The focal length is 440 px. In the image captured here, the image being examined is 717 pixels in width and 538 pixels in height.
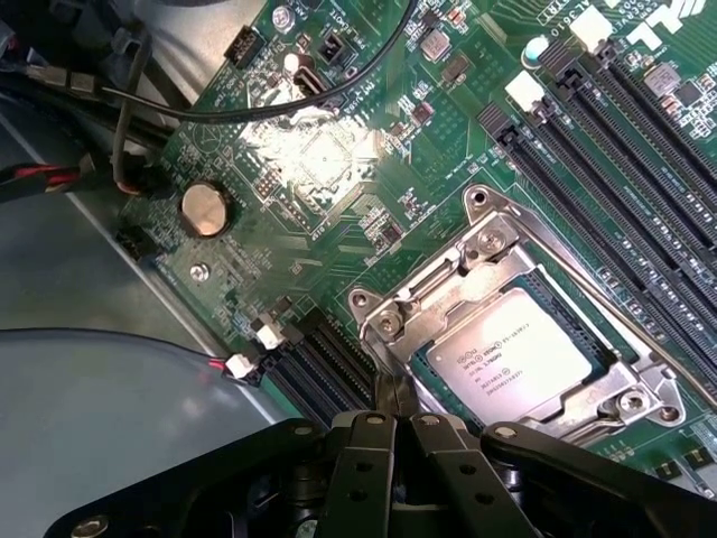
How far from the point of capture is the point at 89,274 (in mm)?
168

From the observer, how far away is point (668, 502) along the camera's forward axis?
0.251 feet

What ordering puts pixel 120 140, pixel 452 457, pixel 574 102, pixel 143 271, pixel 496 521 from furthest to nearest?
pixel 143 271
pixel 120 140
pixel 574 102
pixel 452 457
pixel 496 521

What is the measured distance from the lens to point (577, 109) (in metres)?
0.123

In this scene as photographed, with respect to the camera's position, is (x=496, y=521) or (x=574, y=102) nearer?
(x=496, y=521)

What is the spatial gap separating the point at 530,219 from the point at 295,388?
0.111m

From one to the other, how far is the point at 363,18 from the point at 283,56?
0.099ft

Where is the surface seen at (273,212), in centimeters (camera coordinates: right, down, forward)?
(-3.2, -2.3, 16.7)

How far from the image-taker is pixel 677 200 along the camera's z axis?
0.122 metres

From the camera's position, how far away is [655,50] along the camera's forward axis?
0.393 feet

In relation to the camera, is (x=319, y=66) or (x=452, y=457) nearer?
(x=452, y=457)

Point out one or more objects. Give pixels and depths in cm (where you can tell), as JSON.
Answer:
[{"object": "motherboard socket", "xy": [489, 240], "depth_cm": 14.1}, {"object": "green board", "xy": [325, 158], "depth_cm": 15.6}, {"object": "cpu", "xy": [510, 350], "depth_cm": 14.6}, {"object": "black cable", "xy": [257, 110]}]

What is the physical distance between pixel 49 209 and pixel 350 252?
0.120 meters

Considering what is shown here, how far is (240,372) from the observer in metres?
0.170

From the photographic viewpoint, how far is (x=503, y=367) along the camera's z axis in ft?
0.486

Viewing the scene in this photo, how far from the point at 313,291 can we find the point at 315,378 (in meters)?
0.035

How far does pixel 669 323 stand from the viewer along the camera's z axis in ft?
0.435

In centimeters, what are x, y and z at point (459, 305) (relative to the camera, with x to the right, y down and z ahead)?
(3.4, 1.1, 14.8)
